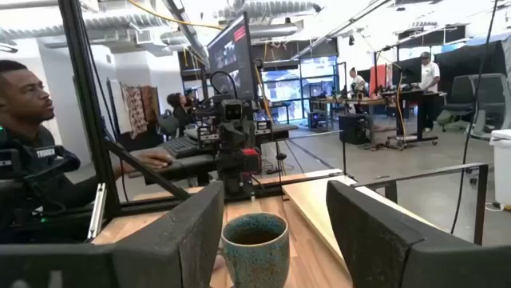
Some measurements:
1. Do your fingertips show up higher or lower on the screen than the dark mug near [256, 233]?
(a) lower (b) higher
(b)
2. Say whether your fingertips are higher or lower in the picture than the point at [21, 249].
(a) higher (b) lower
(a)
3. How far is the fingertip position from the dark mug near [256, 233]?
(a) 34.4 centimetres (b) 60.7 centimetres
(a)
